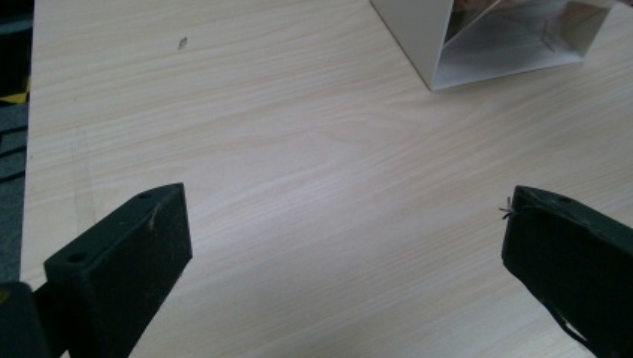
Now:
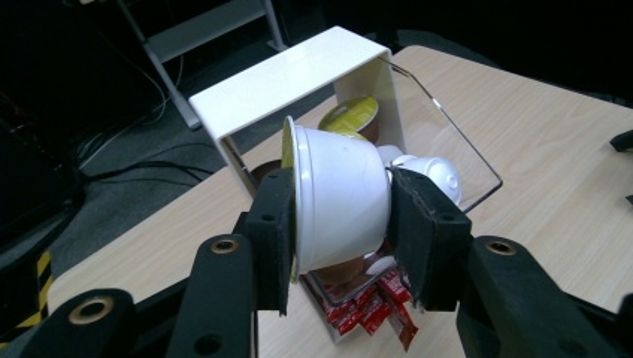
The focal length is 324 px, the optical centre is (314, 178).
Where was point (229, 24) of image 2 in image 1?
out of view
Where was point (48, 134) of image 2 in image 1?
out of view
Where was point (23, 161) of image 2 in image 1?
out of view
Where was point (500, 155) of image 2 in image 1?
out of view
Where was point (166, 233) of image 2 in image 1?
out of view
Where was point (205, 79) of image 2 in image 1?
out of view
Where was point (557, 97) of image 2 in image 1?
out of view
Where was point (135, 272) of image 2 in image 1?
out of view
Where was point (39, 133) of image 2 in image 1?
out of view
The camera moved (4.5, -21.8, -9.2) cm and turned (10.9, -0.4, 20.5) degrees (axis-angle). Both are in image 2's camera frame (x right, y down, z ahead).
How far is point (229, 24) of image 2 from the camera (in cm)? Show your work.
Match in image 1: out of view, so can't triangulate
Estimated depth ≈ 182.5 cm
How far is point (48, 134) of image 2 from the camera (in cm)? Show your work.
Match in image 1: out of view, so can't triangulate
Estimated depth ≈ 168.1 cm
